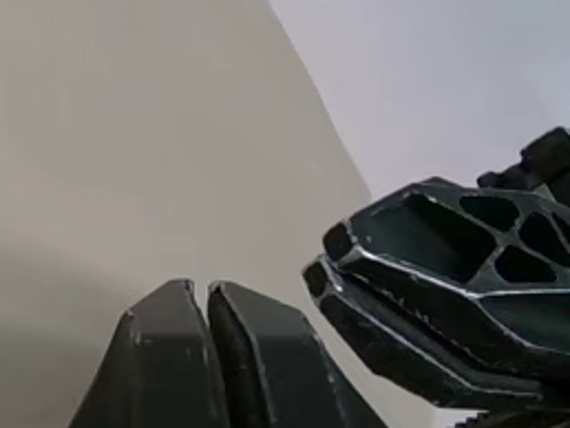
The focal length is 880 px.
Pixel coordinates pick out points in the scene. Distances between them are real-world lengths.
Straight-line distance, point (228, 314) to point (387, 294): 1.3 inches.
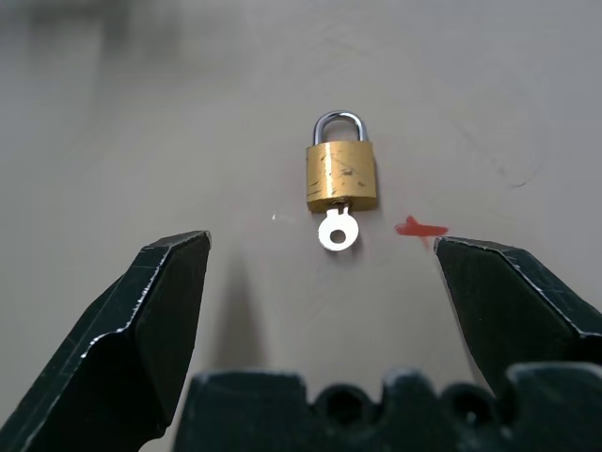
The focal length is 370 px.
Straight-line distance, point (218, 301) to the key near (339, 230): 1.8 inches.
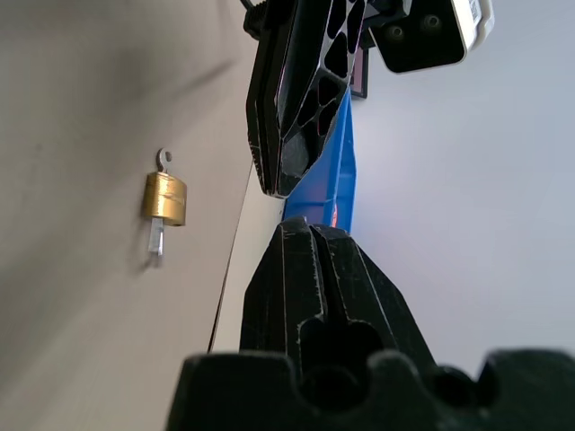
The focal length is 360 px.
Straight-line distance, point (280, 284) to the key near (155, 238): 6.1 inches.
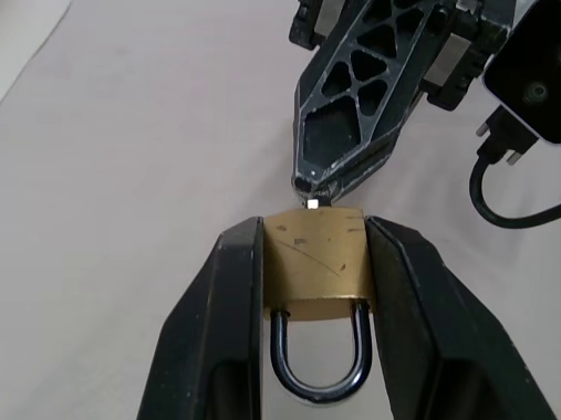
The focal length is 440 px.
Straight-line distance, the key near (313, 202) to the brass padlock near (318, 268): 0.6 inches.
